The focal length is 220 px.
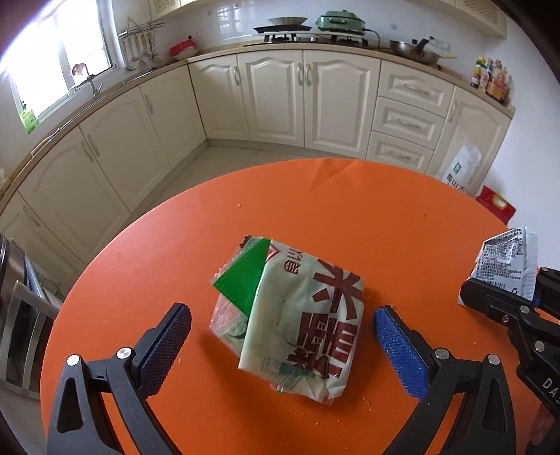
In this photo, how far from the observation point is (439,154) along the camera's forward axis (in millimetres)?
970

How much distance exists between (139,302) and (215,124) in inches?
66.65

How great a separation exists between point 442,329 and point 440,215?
0.13 meters

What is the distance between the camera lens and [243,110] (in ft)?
4.26

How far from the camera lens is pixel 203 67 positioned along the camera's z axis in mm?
1064

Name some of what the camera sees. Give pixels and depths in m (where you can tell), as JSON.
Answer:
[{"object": "round orange table", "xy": [350, 217], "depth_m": 0.205}, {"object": "metal chair", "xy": [25, 322]}]

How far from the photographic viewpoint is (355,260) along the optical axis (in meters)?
0.18

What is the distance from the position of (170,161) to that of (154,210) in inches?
57.03

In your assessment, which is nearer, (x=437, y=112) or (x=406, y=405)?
(x=406, y=405)

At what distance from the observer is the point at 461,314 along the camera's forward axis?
14.2cm

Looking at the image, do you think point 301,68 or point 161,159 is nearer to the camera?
point 301,68

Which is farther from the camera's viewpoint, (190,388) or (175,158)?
(175,158)

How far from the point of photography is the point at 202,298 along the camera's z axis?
16.7 centimetres

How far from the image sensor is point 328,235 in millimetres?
194

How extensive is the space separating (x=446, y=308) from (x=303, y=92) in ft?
4.29

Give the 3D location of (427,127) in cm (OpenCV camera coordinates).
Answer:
(79.4, -65.7, 88.8)

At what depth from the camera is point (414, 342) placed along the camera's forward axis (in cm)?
8.9

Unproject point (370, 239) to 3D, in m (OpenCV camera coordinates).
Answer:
(0.079, -0.007, 0.190)
